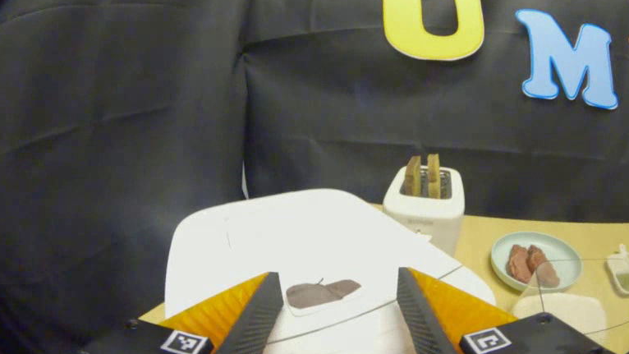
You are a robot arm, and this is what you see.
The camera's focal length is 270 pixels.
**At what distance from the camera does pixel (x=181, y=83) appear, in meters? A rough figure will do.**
0.73 meters.

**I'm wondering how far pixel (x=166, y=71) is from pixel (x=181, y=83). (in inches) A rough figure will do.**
3 inches.

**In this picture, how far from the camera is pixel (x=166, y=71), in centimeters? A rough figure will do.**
68 centimeters.

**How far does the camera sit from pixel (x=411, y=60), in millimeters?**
646 millimeters.

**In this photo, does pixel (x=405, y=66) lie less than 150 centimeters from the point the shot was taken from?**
Yep.

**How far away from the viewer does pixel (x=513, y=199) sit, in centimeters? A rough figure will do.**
63 centimeters.

